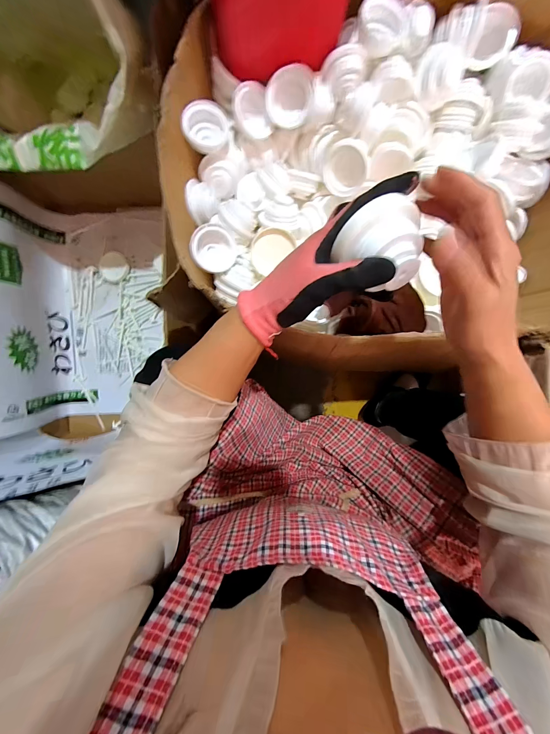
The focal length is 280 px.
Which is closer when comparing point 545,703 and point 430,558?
point 545,703

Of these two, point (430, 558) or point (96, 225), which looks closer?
point (430, 558)

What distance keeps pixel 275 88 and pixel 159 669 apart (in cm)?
66.4

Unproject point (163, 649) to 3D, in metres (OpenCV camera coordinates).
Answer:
(-0.063, 0.160, 0.159)

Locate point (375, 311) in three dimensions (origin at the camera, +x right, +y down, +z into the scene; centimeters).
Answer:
(15.5, -8.5, 43.3)

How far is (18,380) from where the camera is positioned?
0.63 m

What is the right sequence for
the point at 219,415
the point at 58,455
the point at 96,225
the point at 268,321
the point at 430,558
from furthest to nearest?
the point at 96,225 → the point at 58,455 → the point at 430,558 → the point at 219,415 → the point at 268,321

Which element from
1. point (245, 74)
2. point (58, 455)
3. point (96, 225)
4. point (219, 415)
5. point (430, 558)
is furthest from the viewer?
point (96, 225)

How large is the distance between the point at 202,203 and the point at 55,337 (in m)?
0.59

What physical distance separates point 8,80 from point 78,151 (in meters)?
0.39

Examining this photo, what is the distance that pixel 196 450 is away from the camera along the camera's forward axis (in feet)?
0.96

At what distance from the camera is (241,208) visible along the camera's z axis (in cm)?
46.4

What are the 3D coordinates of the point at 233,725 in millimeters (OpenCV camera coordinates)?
(-20, 175, 137)

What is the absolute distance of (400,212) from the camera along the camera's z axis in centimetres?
22.6

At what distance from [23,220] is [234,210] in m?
0.60

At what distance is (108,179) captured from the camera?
889mm

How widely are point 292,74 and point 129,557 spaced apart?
0.64 metres

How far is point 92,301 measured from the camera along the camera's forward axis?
2.610 ft

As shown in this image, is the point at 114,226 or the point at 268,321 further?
the point at 114,226

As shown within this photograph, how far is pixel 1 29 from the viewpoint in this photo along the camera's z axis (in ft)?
1.90

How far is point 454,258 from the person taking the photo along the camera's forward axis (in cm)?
18.8

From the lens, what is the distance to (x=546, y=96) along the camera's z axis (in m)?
0.43

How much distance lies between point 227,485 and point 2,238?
74.0 cm
